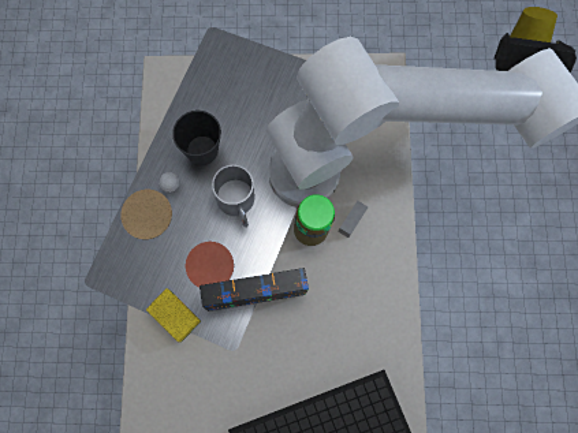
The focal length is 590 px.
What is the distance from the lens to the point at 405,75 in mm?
860

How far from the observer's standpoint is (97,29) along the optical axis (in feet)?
6.788

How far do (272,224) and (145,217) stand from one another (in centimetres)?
25.1

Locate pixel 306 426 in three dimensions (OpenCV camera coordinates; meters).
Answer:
(0.030, 0.371, 1.049)

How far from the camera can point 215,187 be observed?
3.617 feet

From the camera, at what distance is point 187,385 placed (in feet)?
3.522

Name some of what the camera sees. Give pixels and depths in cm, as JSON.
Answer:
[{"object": "sponge", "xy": [172, 314], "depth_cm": 106.5}, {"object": "jar", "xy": [313, 220], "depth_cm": 100.9}, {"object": "mug", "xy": [234, 190], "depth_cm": 116.1}]

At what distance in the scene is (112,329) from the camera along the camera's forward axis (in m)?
1.819

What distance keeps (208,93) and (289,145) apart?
1.061ft

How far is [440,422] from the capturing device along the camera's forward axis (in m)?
1.794

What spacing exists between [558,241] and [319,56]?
1.394m

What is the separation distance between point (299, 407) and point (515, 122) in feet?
1.963

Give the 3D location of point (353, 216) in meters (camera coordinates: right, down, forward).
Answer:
(0.119, 0.000, 1.128)

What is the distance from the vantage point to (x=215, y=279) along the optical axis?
3.666ft

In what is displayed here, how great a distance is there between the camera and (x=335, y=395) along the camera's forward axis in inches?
41.88
